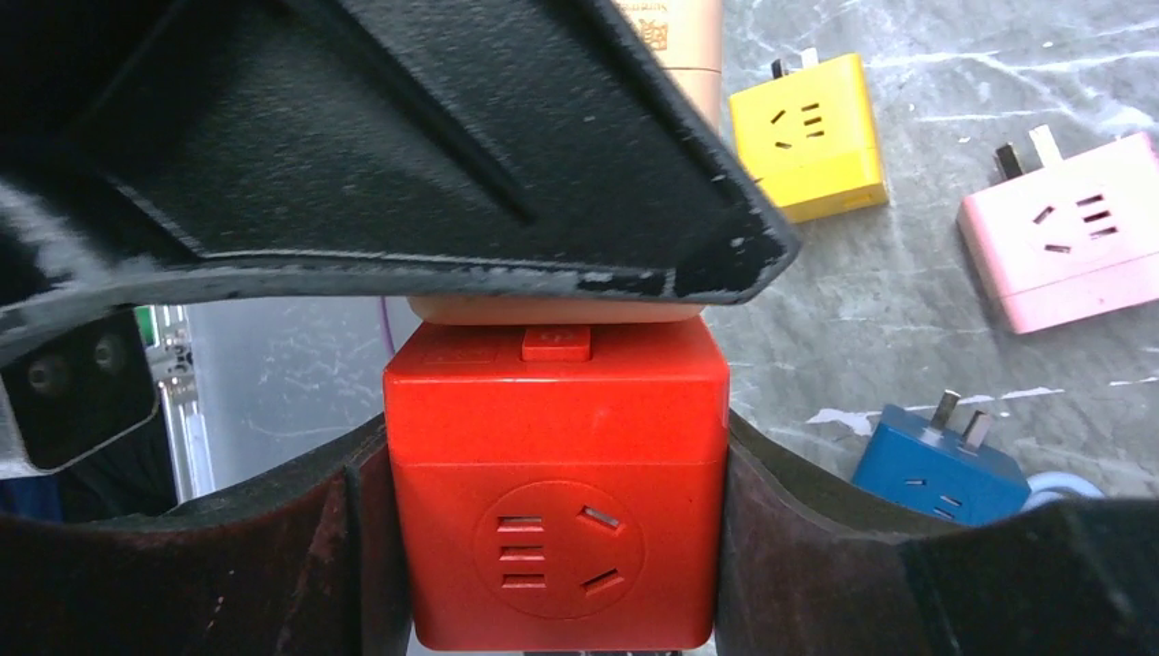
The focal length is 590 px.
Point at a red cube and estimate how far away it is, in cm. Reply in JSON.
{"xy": [552, 410], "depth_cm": 9.7}
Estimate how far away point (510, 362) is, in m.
0.101
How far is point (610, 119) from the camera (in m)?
0.069
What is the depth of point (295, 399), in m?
0.548
